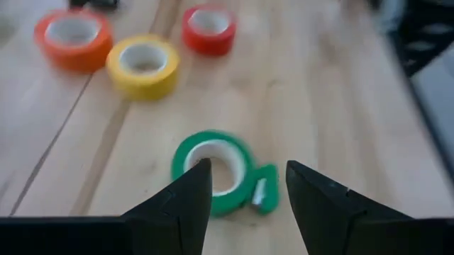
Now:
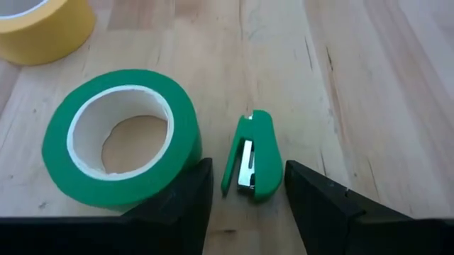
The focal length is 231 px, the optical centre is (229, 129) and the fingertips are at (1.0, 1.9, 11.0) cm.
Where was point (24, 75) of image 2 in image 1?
[132, 107]
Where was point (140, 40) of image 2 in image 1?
[207, 97]
